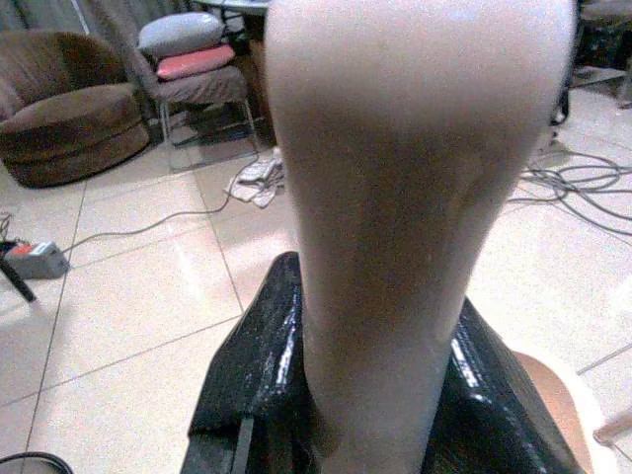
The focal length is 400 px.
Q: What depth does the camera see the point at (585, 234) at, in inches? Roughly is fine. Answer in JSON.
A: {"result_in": 44}
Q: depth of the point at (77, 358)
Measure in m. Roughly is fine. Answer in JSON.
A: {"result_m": 1.02}
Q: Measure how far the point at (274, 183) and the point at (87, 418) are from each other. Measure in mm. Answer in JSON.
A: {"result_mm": 960}
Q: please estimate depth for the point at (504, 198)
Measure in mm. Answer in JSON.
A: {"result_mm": 63}
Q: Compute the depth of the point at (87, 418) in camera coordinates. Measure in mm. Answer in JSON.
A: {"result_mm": 885}
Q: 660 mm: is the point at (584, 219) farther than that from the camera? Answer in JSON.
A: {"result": true}
